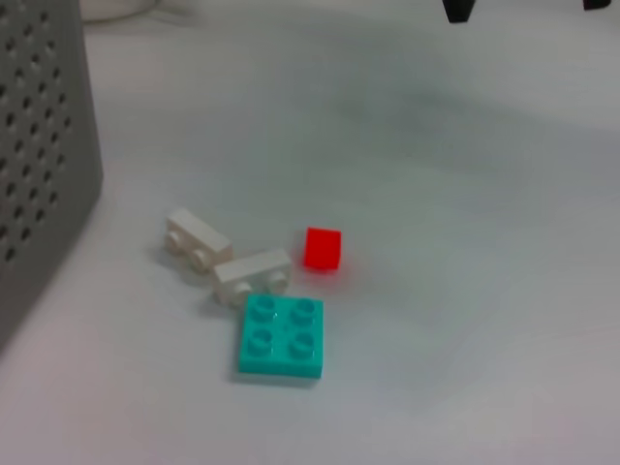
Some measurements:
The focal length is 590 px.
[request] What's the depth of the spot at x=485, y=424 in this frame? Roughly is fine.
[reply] 0.22 meters
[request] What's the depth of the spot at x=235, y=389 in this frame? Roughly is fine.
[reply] 0.22 meters
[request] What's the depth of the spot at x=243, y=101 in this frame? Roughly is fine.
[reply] 0.35 meters
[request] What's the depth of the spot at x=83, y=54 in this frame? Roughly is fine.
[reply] 0.23 meters
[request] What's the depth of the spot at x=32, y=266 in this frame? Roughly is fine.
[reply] 0.22 meters
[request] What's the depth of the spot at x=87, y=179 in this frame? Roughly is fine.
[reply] 0.25 meters
